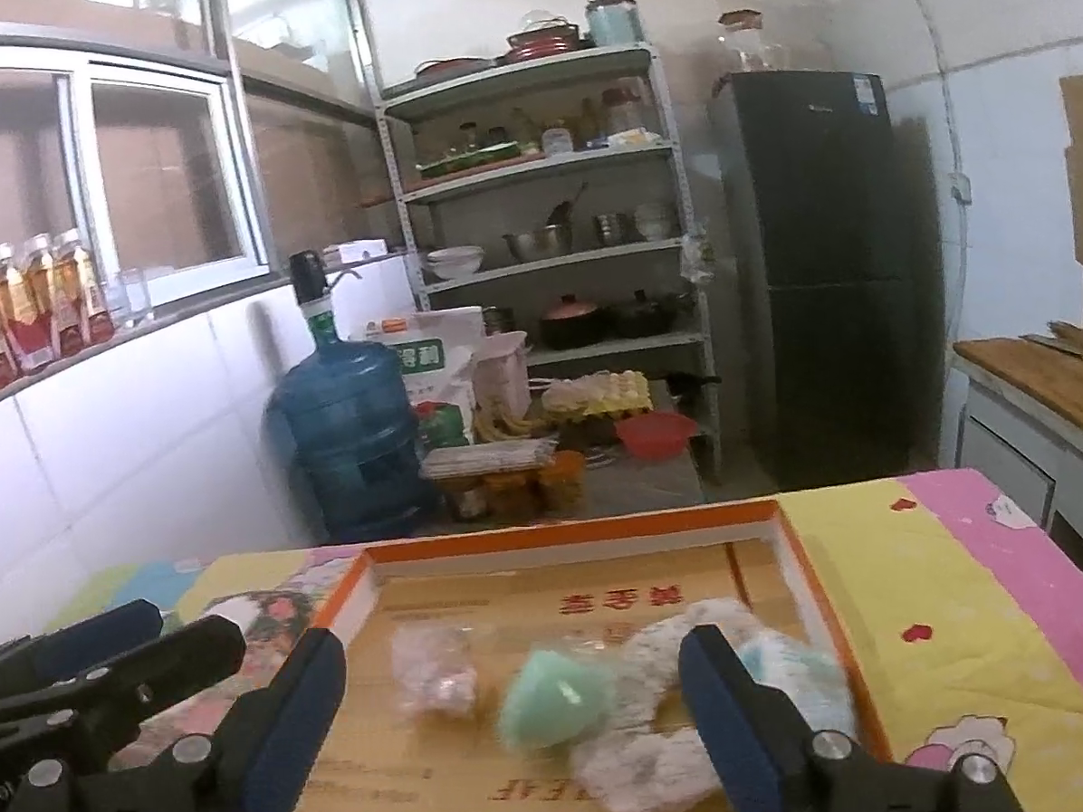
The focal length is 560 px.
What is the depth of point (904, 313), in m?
1.507
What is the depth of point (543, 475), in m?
1.028
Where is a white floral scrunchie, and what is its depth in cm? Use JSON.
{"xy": [657, 750], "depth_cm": 20.8}
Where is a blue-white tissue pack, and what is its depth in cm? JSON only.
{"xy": [793, 669], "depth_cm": 19.8}
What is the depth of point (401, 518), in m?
1.117
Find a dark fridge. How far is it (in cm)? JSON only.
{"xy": [820, 262], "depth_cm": 148.4}
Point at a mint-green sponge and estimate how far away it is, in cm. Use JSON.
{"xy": [558, 692], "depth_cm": 22.5}
